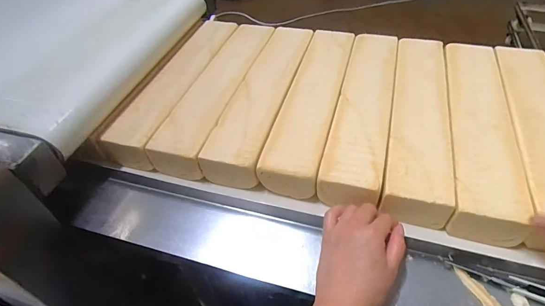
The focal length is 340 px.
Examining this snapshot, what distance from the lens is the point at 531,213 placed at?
1.162 ft

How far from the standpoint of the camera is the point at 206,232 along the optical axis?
0.429 metres

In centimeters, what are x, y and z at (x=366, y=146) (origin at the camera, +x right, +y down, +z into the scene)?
(12.0, -0.9, 43.6)

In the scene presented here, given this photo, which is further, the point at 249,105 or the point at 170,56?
the point at 170,56

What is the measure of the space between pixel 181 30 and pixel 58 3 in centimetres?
28.2

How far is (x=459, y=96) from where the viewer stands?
498mm

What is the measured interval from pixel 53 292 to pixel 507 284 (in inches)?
20.88

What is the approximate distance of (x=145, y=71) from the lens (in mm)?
598

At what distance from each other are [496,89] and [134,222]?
0.549 meters

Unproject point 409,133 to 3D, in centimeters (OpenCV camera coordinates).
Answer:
(18.3, -2.6, 44.9)

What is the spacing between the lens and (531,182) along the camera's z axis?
38.7cm

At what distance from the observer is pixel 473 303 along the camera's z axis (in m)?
0.351

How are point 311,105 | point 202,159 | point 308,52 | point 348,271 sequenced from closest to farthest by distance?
point 348,271 → point 202,159 → point 311,105 → point 308,52

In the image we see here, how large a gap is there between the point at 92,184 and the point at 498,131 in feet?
1.832

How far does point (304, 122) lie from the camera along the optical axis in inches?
18.95

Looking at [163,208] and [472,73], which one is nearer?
[163,208]

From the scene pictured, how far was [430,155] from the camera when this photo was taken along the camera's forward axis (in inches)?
16.58

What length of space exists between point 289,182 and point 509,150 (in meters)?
0.280

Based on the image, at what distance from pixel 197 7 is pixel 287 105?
1.124 ft

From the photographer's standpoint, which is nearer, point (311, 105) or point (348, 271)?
point (348, 271)

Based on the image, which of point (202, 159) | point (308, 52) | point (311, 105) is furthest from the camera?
point (308, 52)

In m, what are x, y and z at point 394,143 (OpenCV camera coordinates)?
(0.159, -0.013, 0.439)

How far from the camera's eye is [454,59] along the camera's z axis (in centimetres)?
55.7
